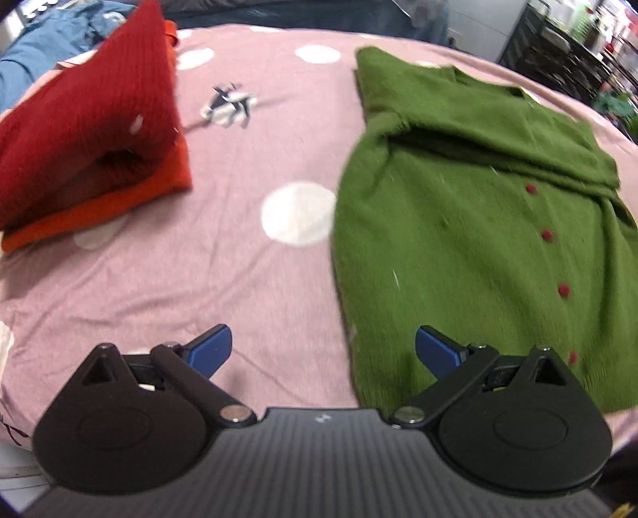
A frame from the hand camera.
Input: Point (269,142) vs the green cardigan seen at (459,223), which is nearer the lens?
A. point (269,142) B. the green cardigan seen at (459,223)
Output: B
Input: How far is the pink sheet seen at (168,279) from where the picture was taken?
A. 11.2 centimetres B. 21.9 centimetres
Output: B
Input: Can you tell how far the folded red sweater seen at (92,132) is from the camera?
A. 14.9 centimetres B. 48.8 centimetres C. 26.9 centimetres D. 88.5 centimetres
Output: A
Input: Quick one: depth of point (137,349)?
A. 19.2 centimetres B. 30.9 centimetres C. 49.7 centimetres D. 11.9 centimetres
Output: A
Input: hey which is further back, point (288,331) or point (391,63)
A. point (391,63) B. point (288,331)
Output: A
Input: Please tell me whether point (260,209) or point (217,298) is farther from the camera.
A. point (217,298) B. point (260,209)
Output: B
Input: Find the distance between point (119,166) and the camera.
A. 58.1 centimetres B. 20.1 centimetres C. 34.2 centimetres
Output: B
